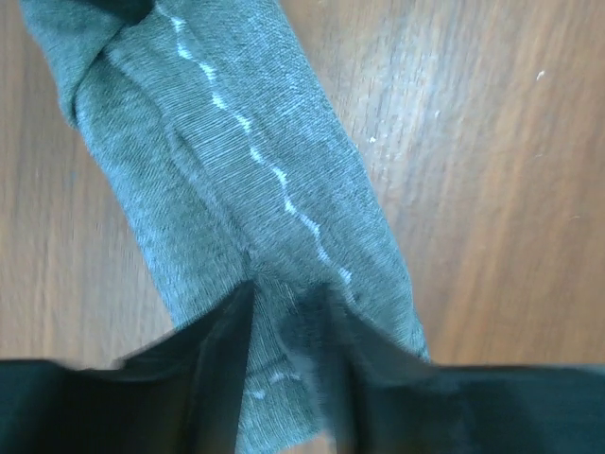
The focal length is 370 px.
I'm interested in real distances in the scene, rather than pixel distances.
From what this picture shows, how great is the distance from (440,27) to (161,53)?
11.3 cm

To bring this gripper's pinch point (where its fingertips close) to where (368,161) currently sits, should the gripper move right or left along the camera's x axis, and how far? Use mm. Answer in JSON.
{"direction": "right", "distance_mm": 34}

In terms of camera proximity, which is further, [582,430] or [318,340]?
[318,340]

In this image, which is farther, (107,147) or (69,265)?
(69,265)

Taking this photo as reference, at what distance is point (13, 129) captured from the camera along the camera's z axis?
0.151 meters

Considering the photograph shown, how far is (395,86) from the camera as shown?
156 mm

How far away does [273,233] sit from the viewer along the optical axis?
0.452 feet

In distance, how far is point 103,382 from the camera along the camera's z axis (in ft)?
0.127

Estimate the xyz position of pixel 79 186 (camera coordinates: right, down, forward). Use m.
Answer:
(-0.098, -0.018, 0.156)

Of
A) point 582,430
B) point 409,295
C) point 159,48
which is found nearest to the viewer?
point 582,430

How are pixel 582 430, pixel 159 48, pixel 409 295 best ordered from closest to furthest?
1. pixel 582 430
2. pixel 159 48
3. pixel 409 295

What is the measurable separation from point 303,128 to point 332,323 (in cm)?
7.3

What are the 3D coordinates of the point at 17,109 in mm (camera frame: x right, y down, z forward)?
(-119, -50, 149)

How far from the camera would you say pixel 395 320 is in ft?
0.485

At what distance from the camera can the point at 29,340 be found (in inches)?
6.57

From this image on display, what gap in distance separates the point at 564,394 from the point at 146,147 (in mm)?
140

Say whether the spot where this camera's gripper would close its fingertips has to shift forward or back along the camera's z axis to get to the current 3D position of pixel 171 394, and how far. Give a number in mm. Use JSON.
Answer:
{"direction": "back", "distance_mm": 98}

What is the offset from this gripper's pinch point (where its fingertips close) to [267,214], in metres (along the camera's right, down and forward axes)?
(-0.007, -0.030, -0.011)

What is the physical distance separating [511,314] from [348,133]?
0.387ft

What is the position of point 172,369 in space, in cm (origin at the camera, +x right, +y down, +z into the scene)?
(-2.5, 2.5, 6.6)

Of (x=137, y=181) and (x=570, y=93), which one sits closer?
(x=137, y=181)

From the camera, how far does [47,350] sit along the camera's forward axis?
0.168 metres

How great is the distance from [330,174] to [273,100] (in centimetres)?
3.4

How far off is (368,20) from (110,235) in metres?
0.143

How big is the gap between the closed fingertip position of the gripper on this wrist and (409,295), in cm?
5.0

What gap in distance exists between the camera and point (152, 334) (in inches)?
6.68

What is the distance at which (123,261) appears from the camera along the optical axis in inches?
6.42
